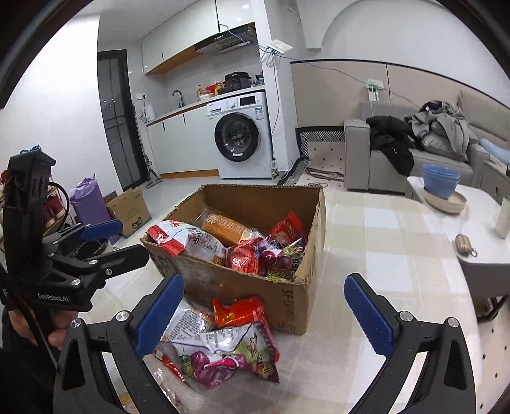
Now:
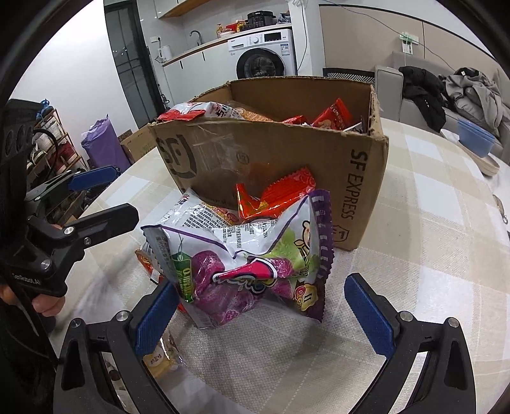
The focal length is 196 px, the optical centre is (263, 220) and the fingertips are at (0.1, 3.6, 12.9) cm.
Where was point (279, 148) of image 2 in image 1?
[239, 284]
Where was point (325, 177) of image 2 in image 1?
[269, 300]
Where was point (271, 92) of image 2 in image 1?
[238, 198]
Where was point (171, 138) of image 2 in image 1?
[161, 257]
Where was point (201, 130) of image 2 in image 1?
[183, 261]
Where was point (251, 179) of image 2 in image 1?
[222, 292]
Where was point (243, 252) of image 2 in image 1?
[219, 351]
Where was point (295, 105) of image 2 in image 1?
[259, 211]
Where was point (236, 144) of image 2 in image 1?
[208, 274]
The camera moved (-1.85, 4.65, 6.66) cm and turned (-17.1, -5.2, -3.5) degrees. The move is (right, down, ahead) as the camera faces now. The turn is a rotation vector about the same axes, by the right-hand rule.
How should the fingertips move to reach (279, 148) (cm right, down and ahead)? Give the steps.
In image 1: (239, 284)
Lens distortion: too large to triangulate
Estimated depth ~ 11.1 cm
Right of the camera ~ 0.9 cm
Down from the camera ~ -4.3 cm
From the fingertips = (right, down, depth) - fingertips = (0.9, -4.3, 11.1) - (0.1, 3.6, 12.9) = (0.8, -7.9, -1.8) cm
If I closed now, would that point be between the fingertips? no
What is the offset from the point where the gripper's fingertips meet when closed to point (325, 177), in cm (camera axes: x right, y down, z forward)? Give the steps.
In image 1: (269, 300)
Lens distortion: too large to triangulate
Estimated depth ~ 11.0 cm
Right of the camera ~ 3.6 cm
Down from the camera ~ -2.6 cm
From the fingertips = (right, down, depth) - fingertips = (3.6, -2.6, 11.0) - (0.1, 3.6, 12.9) = (3.5, -6.2, -1.9) cm
If I closed now, would that point be between the fingertips? no
